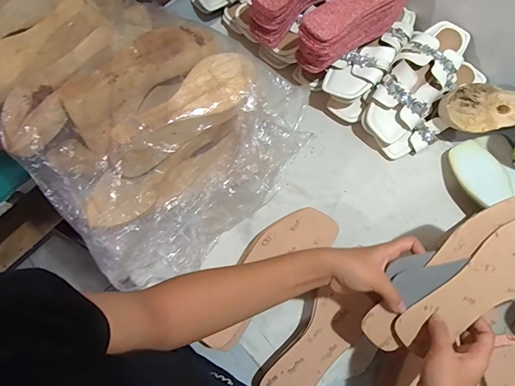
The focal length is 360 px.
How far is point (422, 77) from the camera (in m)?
0.592
